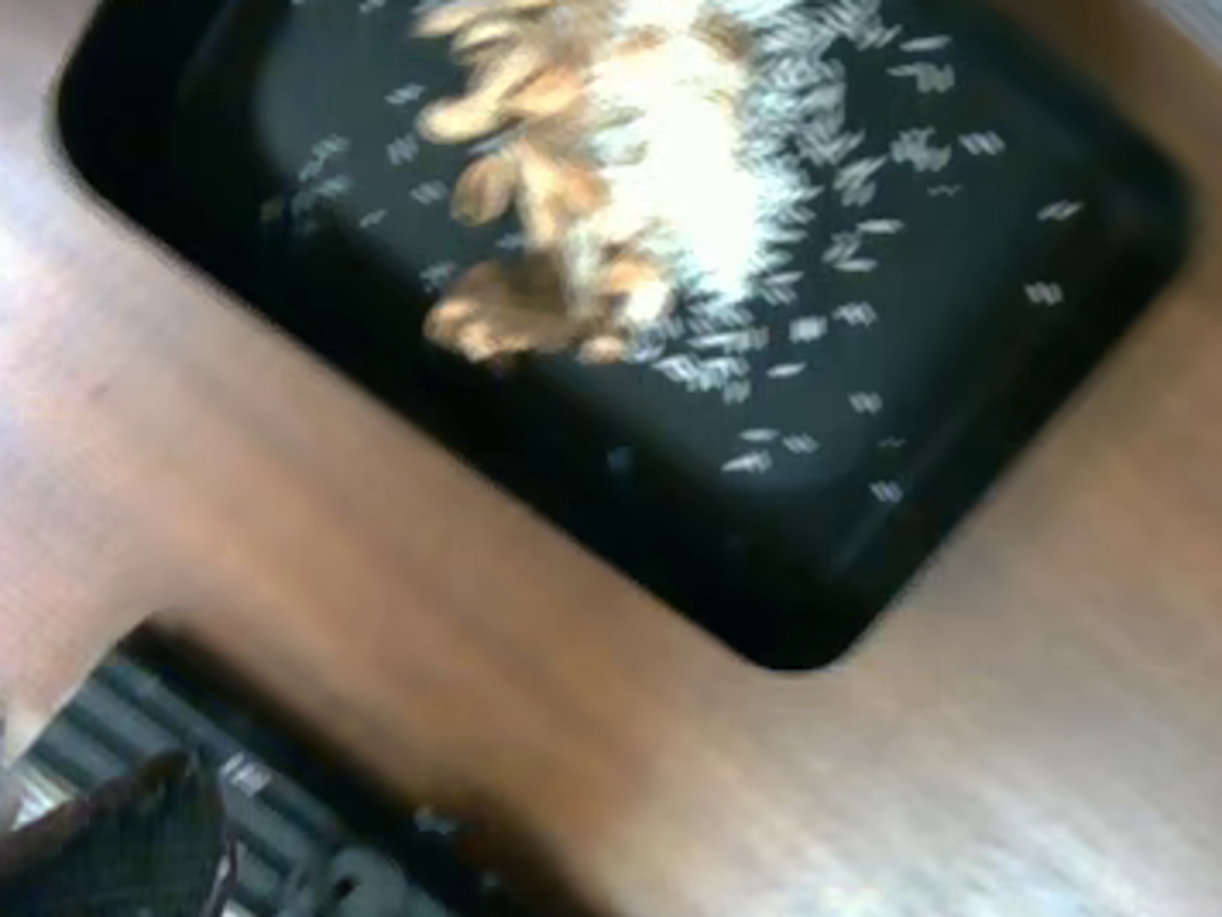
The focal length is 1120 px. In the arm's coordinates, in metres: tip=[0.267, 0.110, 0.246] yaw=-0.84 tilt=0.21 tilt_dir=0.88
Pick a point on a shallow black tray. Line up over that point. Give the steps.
Shallow black tray: pixel (770, 503)
Going straight down, the gripper lands at: (803, 314)
Error right in the picture: about -0.011 m
Error up in the picture: about -0.061 m
Picture right, in the arm's axes = (cos(yaw), sin(yaw)) = (cos(-0.84), sin(-0.84)) = (0.667, -0.745)
Picture up, in the arm's axes = (-sin(yaw), cos(yaw)) = (0.745, 0.667)
Move = error right * picture right + error up * picture up = -0.011 * (0.667, -0.745) + (-0.061) * (0.745, 0.667) = (-0.053, -0.032) m
New position = tip + move = (0.267, 0.110) + (-0.053, -0.032) = (0.214, 0.078) m
Length of the move = sqrt((-0.053)^2 + (-0.032)^2) = 0.062 m
Lined up before the move (within 0.02 m)? 0.062 >= 0.02, so no
